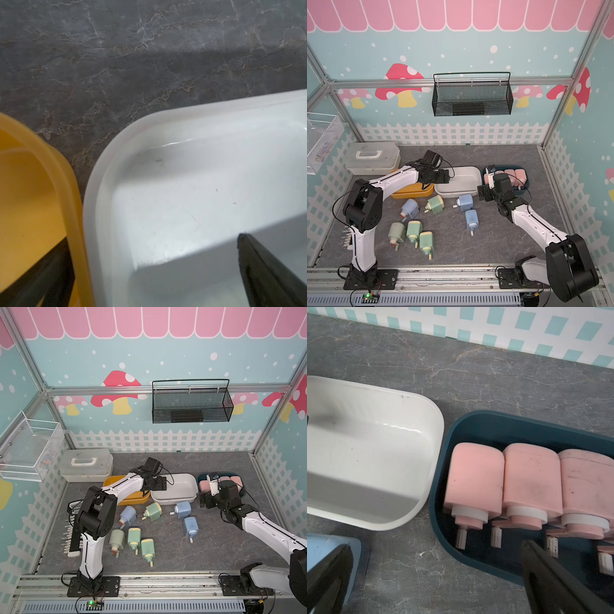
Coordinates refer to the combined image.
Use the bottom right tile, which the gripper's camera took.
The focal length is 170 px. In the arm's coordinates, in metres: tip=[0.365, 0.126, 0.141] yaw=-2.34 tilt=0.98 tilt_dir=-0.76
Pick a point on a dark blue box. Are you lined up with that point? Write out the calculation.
Dark blue box: at (480, 426)
Going straight down, the gripper lands at: (435, 561)
Gap right in the picture ~ 0.059 m
Gap up in the picture ~ 0.149 m
Picture right, in the arm's axes = (cos(yaw), sin(yaw)) = (cos(-2.34), sin(-2.34)) = (-0.696, -0.718)
Picture up, in the arm's axes = (-sin(yaw), cos(yaw)) = (0.718, -0.696)
Move = gap right * picture right + gap up * picture up = 0.059 * (-0.696, -0.718) + 0.149 * (0.718, -0.696) = (0.066, -0.146) m
Target = tip + move = (0.365, 0.126) + (0.066, -0.146) = (0.431, -0.020) m
Length of the move = sqrt(0.066**2 + (-0.146)**2) = 0.160 m
Lined up (within 0.02 m)? 0.160 >= 0.02, so no
